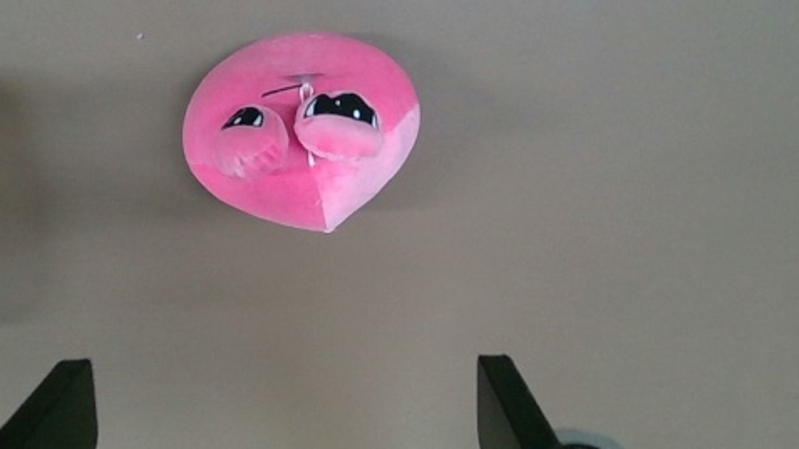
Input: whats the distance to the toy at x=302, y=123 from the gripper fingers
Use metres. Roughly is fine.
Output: Approx. 0.26 metres.
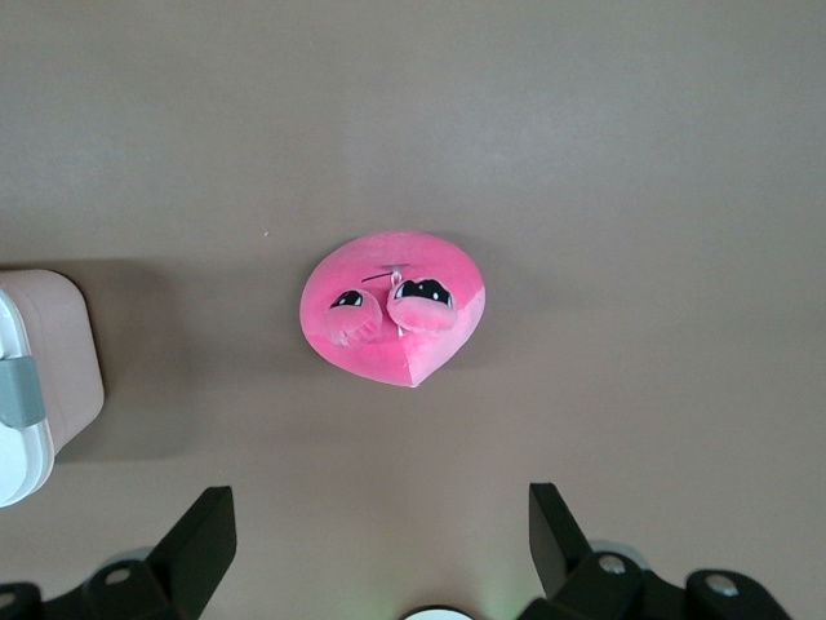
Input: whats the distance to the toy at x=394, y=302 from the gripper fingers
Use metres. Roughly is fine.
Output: Approx. 0.25 metres.
